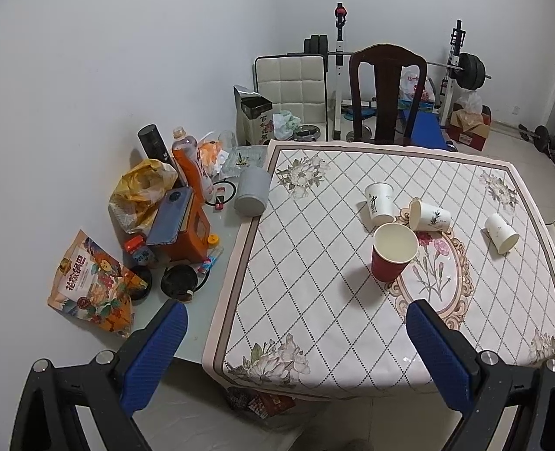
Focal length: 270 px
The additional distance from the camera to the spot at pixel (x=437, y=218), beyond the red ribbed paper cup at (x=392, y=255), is 86mm.
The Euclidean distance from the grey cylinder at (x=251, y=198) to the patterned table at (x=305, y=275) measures 223mm.
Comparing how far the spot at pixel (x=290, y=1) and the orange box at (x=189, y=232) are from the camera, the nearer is the orange box at (x=189, y=232).
